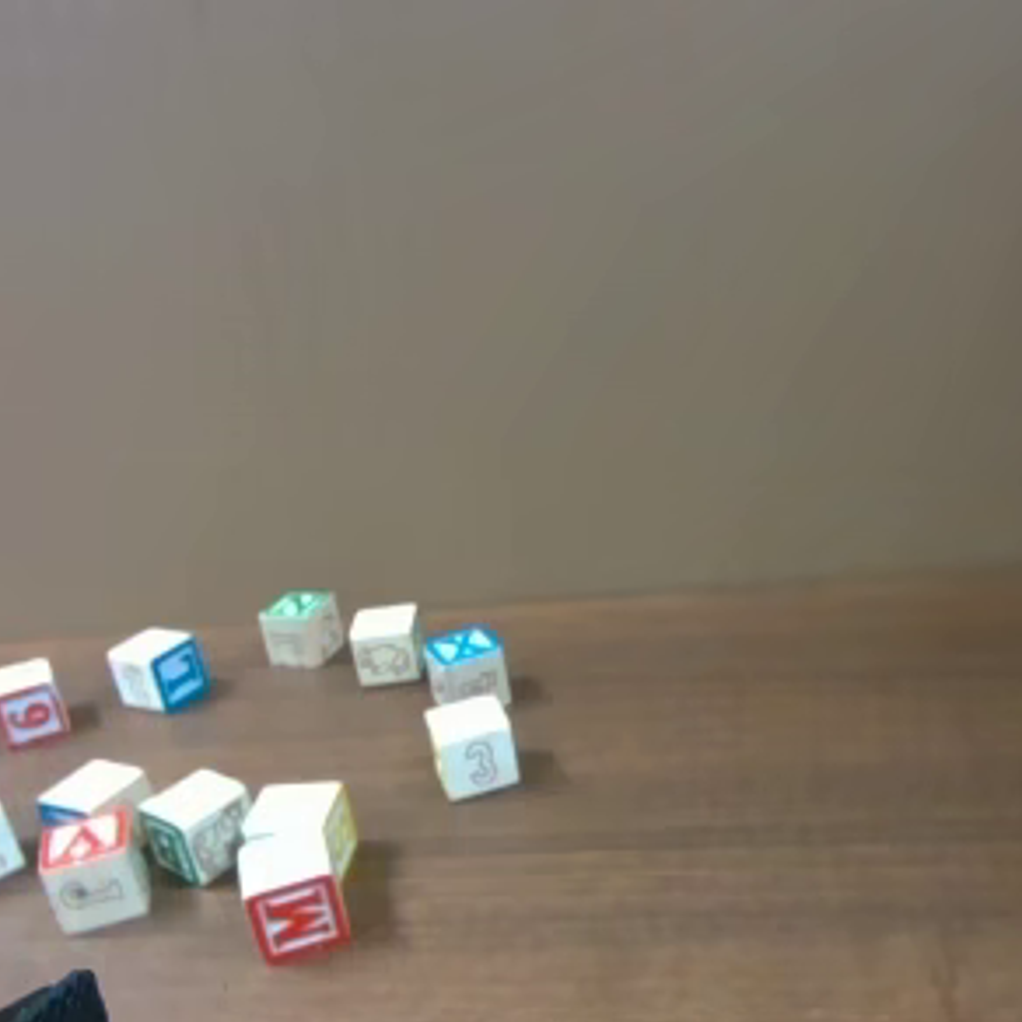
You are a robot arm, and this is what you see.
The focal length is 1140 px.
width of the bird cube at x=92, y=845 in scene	3.4 cm
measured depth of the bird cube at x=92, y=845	40.8 cm
